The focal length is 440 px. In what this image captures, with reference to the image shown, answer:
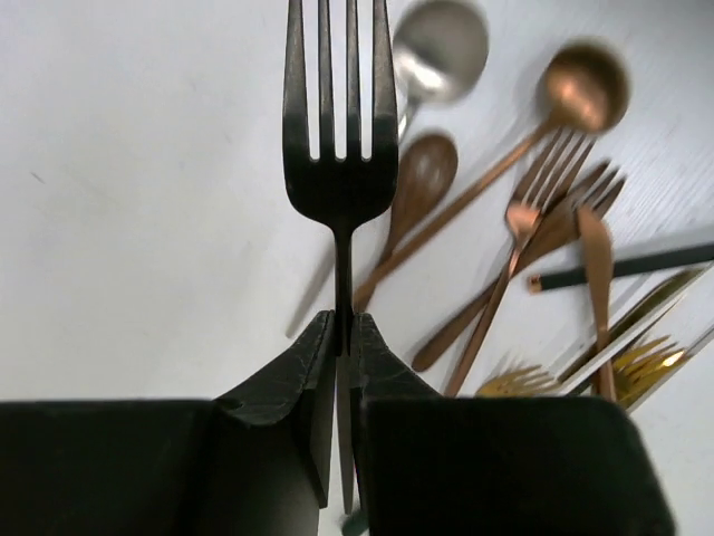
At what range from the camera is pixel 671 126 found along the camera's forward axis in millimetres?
240

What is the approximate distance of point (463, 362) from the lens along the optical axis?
0.28m

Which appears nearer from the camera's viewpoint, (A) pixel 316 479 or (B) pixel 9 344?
(A) pixel 316 479

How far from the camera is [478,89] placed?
24.5 centimetres

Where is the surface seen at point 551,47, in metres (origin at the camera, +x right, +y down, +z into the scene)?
(0.105, -0.124, 0.236)

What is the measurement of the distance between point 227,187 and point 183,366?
131 mm

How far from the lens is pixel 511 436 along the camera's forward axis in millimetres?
32

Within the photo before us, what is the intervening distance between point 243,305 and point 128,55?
0.17 metres

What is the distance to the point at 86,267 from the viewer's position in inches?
11.69

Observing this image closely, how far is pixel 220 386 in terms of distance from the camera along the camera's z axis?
12.12 inches

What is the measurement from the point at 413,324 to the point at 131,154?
0.688 ft

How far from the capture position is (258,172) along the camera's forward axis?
0.27m

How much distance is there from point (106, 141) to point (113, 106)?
0.072 ft

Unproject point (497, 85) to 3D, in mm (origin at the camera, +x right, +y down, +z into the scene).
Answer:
(77, -106, 244)

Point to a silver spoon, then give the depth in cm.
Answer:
(441,46), 24.1 cm

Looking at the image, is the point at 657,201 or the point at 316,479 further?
the point at 657,201

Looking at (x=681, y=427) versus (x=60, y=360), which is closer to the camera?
(x=681, y=427)

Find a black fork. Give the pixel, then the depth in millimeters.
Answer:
(341,190), 121 millimeters

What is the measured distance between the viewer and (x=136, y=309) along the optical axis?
0.30m
